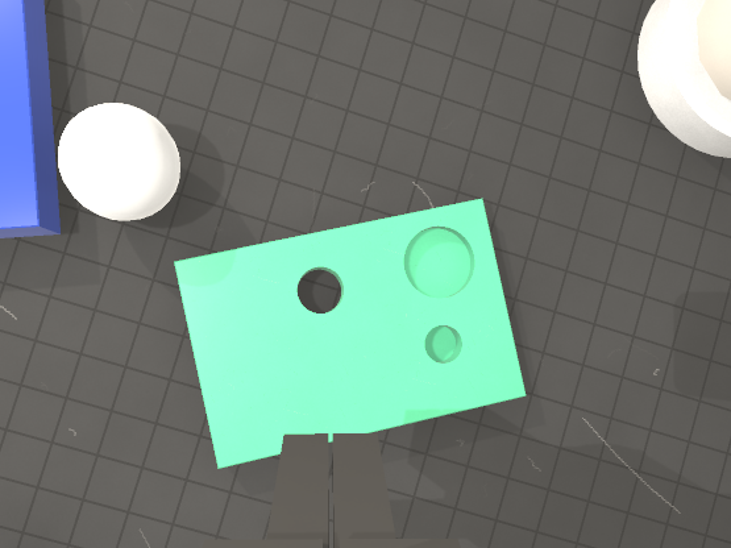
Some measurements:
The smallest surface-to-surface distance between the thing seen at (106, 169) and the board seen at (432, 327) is 0.8 inches.
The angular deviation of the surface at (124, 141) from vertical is 68°.
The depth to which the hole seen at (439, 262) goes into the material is 0.2 inches.
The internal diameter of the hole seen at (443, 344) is 0.6 inches.
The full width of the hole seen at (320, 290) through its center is 0.8 inches.
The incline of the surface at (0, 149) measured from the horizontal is 0°.
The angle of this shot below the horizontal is 80°.
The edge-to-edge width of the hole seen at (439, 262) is 1.2 inches.
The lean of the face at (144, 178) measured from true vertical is 42°.
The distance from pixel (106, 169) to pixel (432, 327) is 5.4 inches.
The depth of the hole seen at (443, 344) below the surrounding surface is 0.3 inches.
